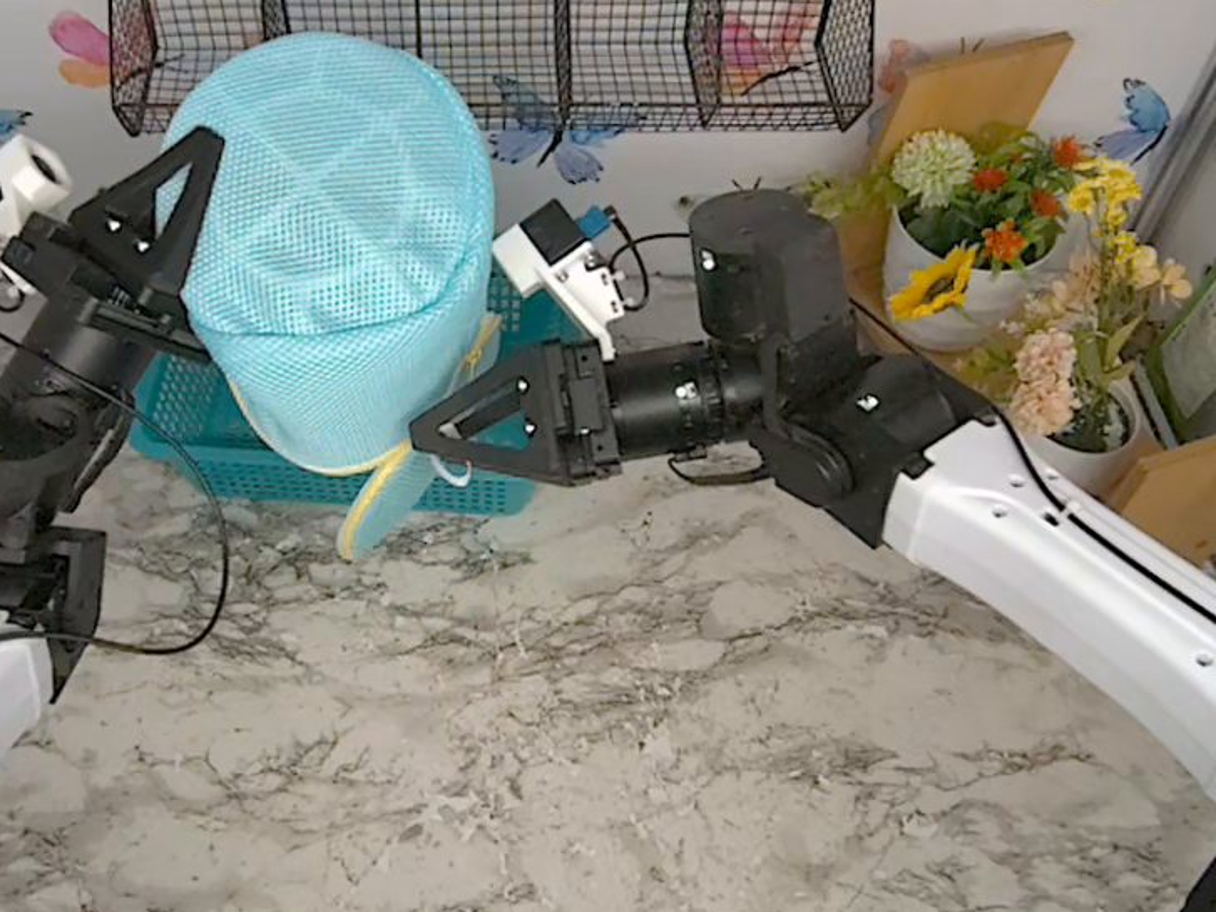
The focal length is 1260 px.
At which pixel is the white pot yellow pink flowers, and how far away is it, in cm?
(1061, 357), 87.0 cm
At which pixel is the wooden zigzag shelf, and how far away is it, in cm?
(999, 89), 99.9 cm
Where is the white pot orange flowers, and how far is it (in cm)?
(972, 220), 99.2 cm
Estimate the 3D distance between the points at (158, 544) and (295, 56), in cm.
54.6
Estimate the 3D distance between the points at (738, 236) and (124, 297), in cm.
29.3
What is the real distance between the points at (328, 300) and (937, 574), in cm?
30.2
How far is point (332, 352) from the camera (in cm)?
57.2
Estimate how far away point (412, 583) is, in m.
1.019
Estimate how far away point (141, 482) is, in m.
1.094
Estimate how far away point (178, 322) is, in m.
0.600
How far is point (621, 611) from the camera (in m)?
1.002
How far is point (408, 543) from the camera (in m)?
1.042
